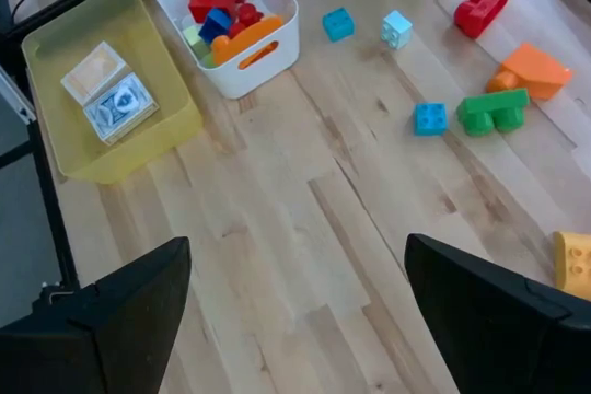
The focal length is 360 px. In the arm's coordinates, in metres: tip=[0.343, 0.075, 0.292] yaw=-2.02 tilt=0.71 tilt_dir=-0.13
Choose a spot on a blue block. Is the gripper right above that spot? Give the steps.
Blue block: at (338, 26)
Where the gripper would land: (356, 292)
Offset right in the image: about 0.001 m
Offset up in the image: about 0.334 m
Image right, in the arm's axes = (cos(yaw), sin(yaw)) = (cos(-2.02), sin(-2.02)) = (-0.434, -0.901)
Image up, in the arm's axes = (-sin(yaw), cos(yaw)) = (0.901, -0.434)
Move = offset right * image right + offset up * image up = 0.001 * (-0.434, -0.901) + 0.334 * (0.901, -0.434) = (0.301, -0.146) m
Goal = tip + move = (0.343, 0.075) + (0.301, -0.146) = (0.644, -0.071) m
Distance to move = sqrt(0.301^2 + (-0.146)^2) = 0.335 m
Lined up (within 0.02 m)? 0.335 >= 0.02, so no
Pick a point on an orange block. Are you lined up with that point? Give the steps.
Orange block: at (529, 70)
Where the gripper would land: (356, 292)
Offset right in the image: about 0.203 m
Offset up in the image: about 0.231 m
Image right, in the arm's axes = (cos(yaw), sin(yaw)) = (cos(-2.02), sin(-2.02)) = (-0.434, -0.901)
Image up, in the arm's axes = (-sin(yaw), cos(yaw)) = (0.901, -0.434)
Move = offset right * image right + offset up * image up = 0.203 * (-0.434, -0.901) + 0.231 * (0.901, -0.434) = (0.120, -0.283) m
Goal = tip + move = (0.343, 0.075) + (0.120, -0.283) = (0.463, -0.208) m
Distance to move = sqrt(0.120^2 + (-0.283)^2) = 0.307 m
Lined up (within 0.02 m)? 0.307 >= 0.02, so no
